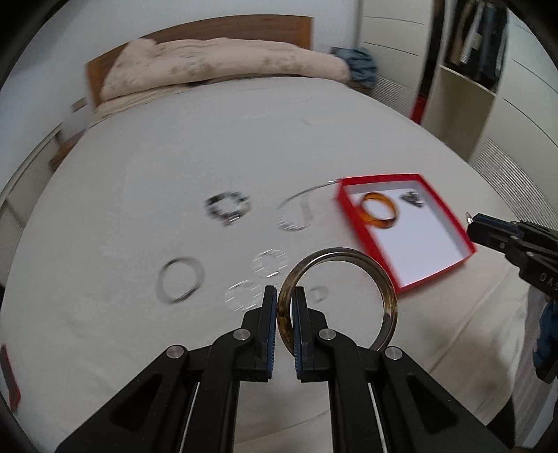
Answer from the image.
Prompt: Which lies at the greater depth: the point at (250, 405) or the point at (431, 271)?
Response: The point at (431, 271).

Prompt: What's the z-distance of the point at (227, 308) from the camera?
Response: Roughly 9.8 in.

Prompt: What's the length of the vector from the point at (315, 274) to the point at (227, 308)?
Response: Roughly 4.8 in.

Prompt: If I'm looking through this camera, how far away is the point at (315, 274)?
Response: Roughly 11.1 in.

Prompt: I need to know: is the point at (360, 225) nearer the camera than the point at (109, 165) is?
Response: Yes.

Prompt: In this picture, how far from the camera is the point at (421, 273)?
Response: Roughly 11.1 in.

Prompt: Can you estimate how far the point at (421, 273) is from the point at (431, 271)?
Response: Roughly 0.9 in.

